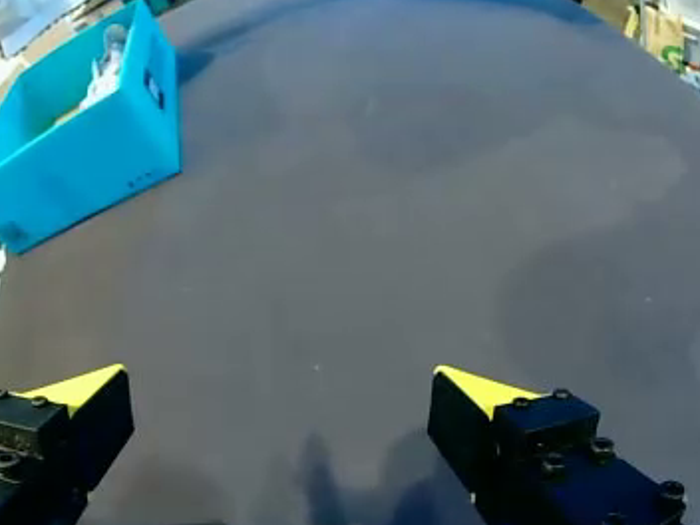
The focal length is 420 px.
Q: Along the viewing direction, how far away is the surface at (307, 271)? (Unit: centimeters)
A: Roughly 37 centimeters.
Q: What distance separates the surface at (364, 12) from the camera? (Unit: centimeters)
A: Roughly 59 centimeters.
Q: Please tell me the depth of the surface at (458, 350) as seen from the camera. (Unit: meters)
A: Roughly 0.30 meters.
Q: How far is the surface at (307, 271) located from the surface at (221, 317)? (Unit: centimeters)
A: Roughly 9 centimeters.
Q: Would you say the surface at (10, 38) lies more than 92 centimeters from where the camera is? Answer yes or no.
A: No.
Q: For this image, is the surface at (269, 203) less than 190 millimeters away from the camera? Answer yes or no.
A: No.
